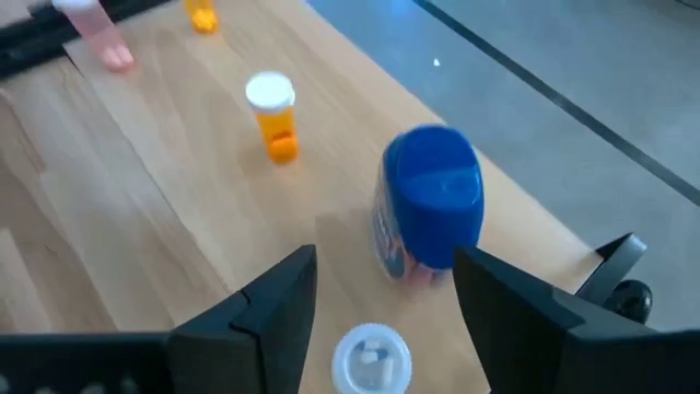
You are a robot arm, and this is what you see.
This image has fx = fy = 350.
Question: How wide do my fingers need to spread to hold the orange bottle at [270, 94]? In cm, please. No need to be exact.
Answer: 2 cm

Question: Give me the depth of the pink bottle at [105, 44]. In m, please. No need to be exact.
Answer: 0.26 m

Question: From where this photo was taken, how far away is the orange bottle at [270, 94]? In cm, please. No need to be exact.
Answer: 20 cm

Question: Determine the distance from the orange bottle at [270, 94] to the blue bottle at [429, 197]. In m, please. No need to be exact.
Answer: 0.11 m

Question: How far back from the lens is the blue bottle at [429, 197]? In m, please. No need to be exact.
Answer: 0.14 m

